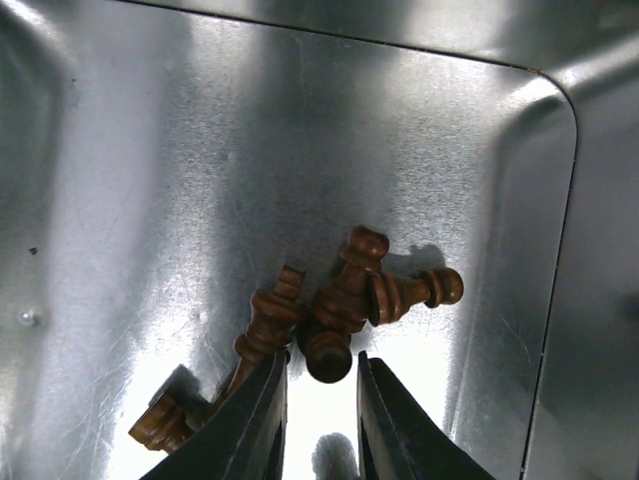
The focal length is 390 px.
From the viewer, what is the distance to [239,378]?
106mm

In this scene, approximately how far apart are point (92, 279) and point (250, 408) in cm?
7.4

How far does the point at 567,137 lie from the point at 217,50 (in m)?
0.11

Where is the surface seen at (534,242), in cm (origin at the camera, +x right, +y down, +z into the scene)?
(6.7, 0.0, 12.2)

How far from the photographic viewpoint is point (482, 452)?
125 mm

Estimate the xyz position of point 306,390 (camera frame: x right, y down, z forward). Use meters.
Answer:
(-0.005, 0.045, 0.119)

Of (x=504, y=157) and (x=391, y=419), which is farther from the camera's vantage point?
(x=504, y=157)

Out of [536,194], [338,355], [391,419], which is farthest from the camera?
[536,194]

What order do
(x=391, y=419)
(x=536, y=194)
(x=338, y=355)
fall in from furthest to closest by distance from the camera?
(x=536, y=194) → (x=338, y=355) → (x=391, y=419)

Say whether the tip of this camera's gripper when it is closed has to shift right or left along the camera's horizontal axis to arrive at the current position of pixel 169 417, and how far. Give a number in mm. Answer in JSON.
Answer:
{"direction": "left", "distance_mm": 42}

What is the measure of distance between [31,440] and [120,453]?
26mm

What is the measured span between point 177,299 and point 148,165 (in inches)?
1.56

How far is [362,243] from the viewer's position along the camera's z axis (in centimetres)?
10.3

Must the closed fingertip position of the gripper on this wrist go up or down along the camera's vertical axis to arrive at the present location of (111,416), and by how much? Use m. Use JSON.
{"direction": "down", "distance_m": 0.019}

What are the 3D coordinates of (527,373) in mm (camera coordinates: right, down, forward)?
(66, 42, 124)

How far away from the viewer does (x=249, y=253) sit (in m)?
0.12

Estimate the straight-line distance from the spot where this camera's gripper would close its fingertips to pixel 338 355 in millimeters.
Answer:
7

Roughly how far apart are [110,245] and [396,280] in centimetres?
8.2

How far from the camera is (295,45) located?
0.368 ft

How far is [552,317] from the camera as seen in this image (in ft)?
0.41

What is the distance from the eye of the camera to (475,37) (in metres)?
0.11

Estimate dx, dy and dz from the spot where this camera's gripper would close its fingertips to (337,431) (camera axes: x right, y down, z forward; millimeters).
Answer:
(5, 25, 25)

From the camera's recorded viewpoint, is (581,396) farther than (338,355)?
Yes

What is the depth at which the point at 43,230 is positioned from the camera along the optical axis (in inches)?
4.36

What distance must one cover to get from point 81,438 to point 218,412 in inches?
3.17

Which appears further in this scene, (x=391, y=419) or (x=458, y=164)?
(x=458, y=164)

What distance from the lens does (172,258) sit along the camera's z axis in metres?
0.11
